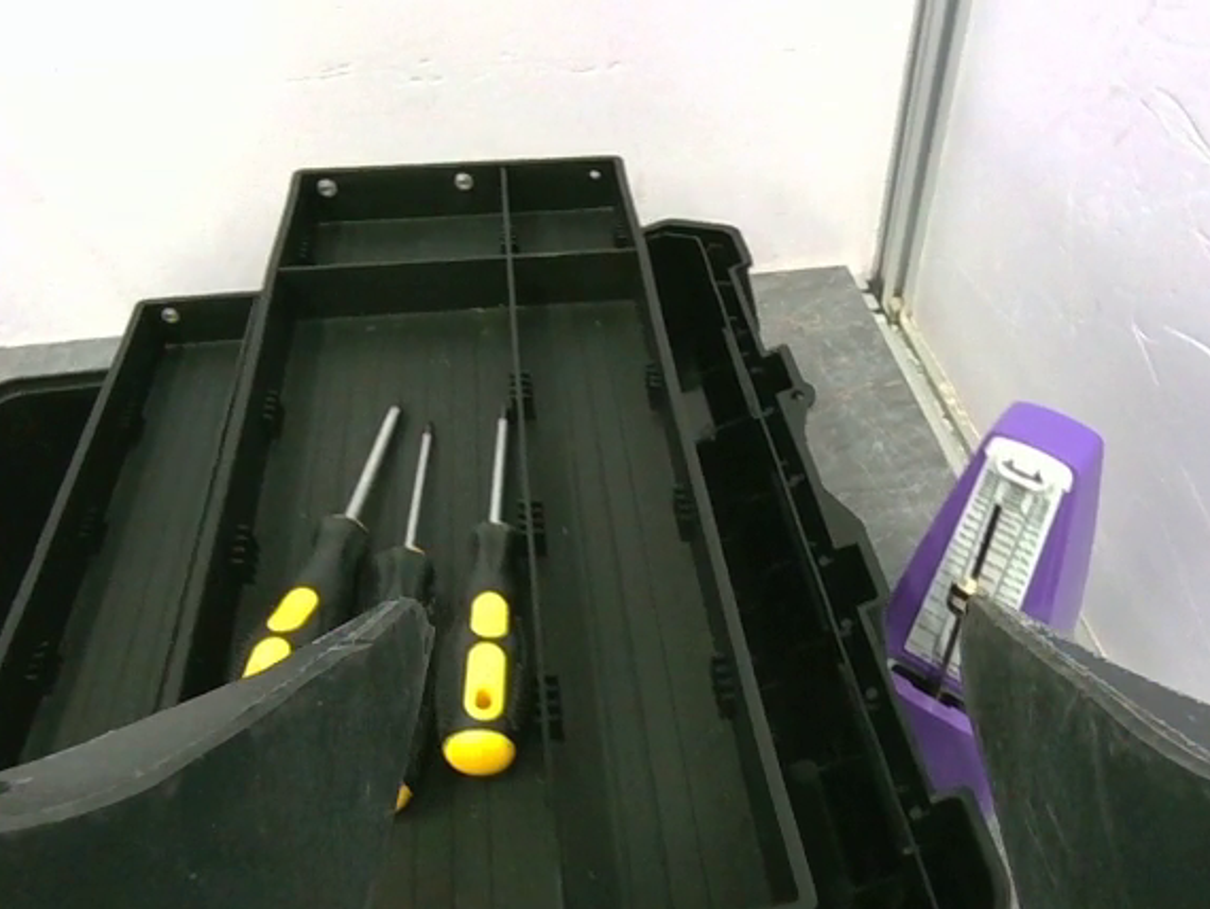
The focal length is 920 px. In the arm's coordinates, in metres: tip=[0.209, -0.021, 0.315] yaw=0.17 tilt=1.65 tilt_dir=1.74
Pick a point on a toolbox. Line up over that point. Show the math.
Toolbox: pixel (712, 861)
Where the gripper would land: (698, 894)
Gap right in the picture: about 0.004 m
Gap up in the picture: about 0.010 m
Picture right, in the arm's axes = (cos(yaw), sin(yaw)) = (cos(0.17), sin(0.17)) = (0.986, 0.169)
Picture up, in the arm's axes = (-sin(yaw), cos(yaw)) = (-0.169, 0.986)
Move = gap right * picture right + gap up * picture up = 0.004 * (0.986, 0.169) + 0.010 * (-0.169, 0.986) = (0.002, 0.011) m
New position = tip + move = (0.209, -0.021) + (0.002, 0.011) = (0.211, -0.010) m
Distance to move = sqrt(0.002^2 + 0.011^2) = 0.011 m
Already lined up (within 0.02 m)? 0.011 < 0.02, so yes
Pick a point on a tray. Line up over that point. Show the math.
Tray: pixel (612, 859)
Where the gripper would land: (698, 894)
Gap right in the picture: about -0.022 m
Gap up in the picture: about 0.009 m
Picture right, in the arm's axes = (cos(yaw), sin(yaw)) = (cos(0.17), sin(0.17)) = (0.986, 0.169)
Picture up, in the arm's axes = (-sin(yaw), cos(yaw)) = (-0.169, 0.986)
Move = gap right * picture right + gap up * picture up = -0.022 * (0.986, 0.169) + 0.009 * (-0.169, 0.986) = (-0.023, 0.005) m
New position = tip + move = (0.209, -0.021) + (-0.023, 0.005) = (0.186, -0.016) m
Distance to move = sqrt((-0.023)^2 + 0.005^2) = 0.024 m
Already lined up (within 0.02 m)? 0.024 >= 0.02, so no
